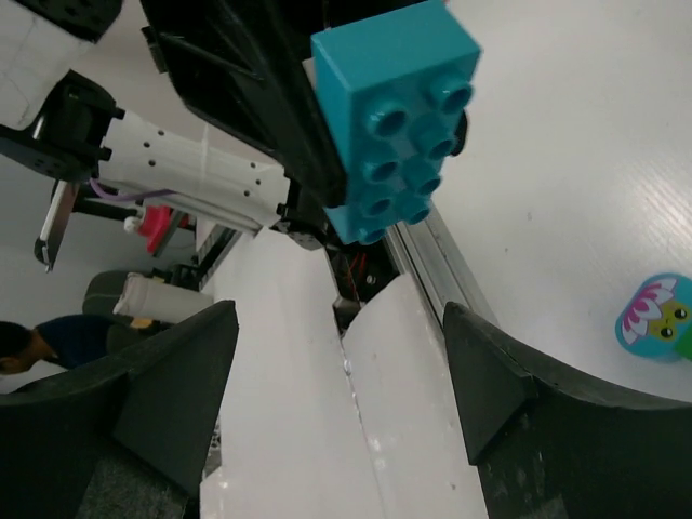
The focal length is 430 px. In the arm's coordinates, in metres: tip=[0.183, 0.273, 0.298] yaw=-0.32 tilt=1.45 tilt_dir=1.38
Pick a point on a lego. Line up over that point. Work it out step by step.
Lego: at (393, 70)
Going straight down, the gripper lands at: (627, 409)
Error right in the picture ≈ 0.071 m, after correcting for the viewing angle (in raw pixels, the point is left of the landing spot)
Error up in the picture ≈ 0.016 m
Picture right, in the arm's axes = (cos(yaw), sin(yaw)) = (cos(-0.32), sin(-0.32)) = (0.949, -0.315)
Picture up, in the arm's axes = (-sin(yaw), cos(yaw)) = (0.315, 0.949)
Move = error right · picture right + error up · picture up = 0.071 · (0.949, -0.315) + 0.016 · (0.315, 0.949) = (0.072, -0.007) m
Goal = tip + move = (0.183, 0.273) + (0.072, -0.007) = (0.255, 0.266) m
Length of the move = √(0.072² + (-0.007)²) = 0.072 m
Lined up to begin with (within 0.02 m)? 0.072 ≥ 0.02, so no
